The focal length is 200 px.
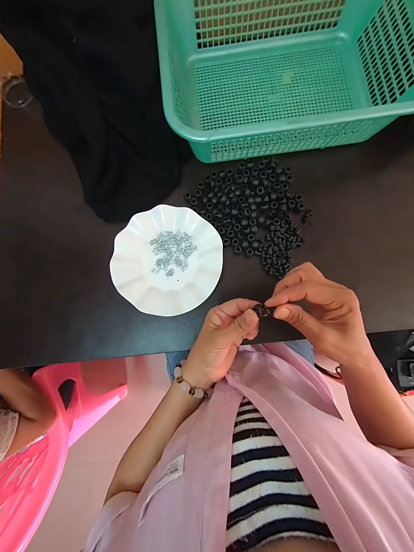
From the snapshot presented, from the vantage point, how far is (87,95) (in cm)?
27.2

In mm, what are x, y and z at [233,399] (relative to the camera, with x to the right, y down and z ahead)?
(32, 149, 238)

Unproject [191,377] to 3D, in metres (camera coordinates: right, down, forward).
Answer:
(-0.021, 0.132, 0.255)

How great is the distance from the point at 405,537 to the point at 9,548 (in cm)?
75.3

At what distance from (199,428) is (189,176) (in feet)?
1.280

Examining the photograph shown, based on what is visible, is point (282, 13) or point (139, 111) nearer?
point (139, 111)

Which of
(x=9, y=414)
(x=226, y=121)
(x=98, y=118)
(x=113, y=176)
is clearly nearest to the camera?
(x=98, y=118)

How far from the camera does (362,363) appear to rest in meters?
0.217

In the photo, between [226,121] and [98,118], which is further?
[226,121]

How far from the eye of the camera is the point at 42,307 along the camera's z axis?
0.347 metres

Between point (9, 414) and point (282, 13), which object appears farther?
point (9, 414)

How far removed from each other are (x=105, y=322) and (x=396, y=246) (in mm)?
524

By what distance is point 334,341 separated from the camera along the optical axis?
0.667 ft

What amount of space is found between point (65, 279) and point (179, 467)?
0.337 meters

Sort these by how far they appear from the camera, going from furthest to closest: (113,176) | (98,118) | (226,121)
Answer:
(226,121), (113,176), (98,118)

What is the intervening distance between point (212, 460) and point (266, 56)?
0.642m

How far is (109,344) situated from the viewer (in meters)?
0.348

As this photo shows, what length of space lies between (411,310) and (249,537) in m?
0.384

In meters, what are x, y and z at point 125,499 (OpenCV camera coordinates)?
(-0.101, 0.277, 0.244)

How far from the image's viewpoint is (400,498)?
14.9 cm

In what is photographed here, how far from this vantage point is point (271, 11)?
1.147 feet

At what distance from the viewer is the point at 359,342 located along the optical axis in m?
0.206

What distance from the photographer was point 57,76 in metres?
0.257
